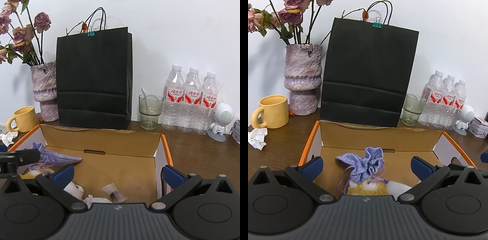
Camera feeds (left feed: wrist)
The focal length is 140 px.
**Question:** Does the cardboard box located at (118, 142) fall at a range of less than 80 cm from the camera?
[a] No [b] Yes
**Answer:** b

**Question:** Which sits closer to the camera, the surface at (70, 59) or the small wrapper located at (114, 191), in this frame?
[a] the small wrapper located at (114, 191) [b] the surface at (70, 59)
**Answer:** a

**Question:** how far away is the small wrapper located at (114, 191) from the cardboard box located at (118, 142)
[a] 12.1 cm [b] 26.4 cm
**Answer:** a

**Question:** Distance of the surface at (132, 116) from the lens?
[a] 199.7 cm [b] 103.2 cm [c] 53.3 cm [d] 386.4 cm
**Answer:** c

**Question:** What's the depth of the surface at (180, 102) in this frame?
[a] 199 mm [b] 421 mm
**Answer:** b

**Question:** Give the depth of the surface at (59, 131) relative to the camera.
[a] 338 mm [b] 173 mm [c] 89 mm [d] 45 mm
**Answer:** a

